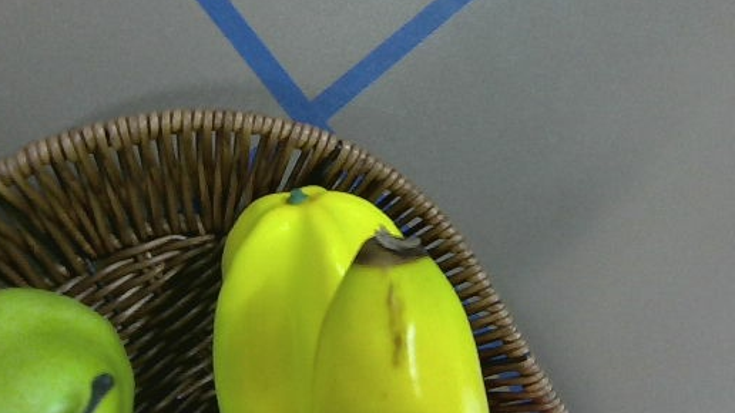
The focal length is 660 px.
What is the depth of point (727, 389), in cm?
31.1
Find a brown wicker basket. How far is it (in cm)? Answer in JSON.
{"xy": [111, 214], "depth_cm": 22.4}
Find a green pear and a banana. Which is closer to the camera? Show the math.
Green pear: pixel (13, 389), depth ~ 16.0 cm
Banana: pixel (399, 395), depth ~ 12.7 cm
Comparison: 12.7 < 16.0
Answer: banana
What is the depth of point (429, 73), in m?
0.276
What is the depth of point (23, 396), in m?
0.159
